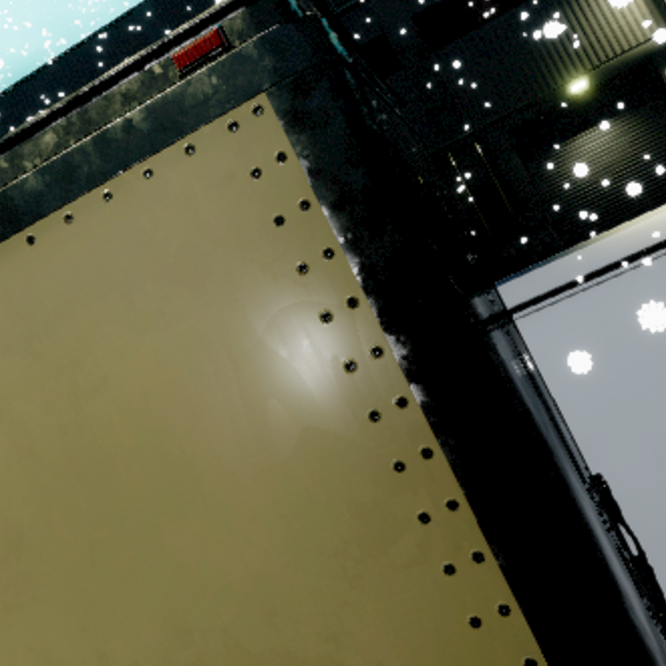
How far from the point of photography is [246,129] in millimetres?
1397

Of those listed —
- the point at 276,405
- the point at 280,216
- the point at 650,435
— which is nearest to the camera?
the point at 280,216

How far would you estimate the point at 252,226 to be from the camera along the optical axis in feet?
4.74

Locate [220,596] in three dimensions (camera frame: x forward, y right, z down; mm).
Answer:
(1658, -269, 599)

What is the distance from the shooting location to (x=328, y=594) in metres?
1.60

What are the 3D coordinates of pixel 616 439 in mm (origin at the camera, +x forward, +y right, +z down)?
(8091, 3342, 1181)

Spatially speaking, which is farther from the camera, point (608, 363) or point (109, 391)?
point (608, 363)

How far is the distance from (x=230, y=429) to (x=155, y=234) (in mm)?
488

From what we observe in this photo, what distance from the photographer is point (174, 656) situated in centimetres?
172

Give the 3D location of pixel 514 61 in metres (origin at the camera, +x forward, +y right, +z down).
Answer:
(20.26, 6.03, -9.04)

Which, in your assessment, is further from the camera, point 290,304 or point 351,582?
point 351,582

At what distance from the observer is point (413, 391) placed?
1.45 meters

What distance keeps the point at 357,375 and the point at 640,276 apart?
1485 cm

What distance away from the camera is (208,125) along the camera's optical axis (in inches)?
55.7

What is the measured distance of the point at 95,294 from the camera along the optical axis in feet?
5.13

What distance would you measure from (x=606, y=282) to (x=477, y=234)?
6.78m

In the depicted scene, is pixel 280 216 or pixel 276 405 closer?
pixel 280 216

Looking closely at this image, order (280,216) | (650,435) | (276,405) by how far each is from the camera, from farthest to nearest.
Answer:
(650,435) > (276,405) > (280,216)

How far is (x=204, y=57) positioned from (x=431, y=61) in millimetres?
21321

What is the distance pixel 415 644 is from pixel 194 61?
1398 mm

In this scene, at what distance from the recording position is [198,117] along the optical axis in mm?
1401

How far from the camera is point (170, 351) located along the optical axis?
155cm

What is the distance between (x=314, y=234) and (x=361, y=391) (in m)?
0.36
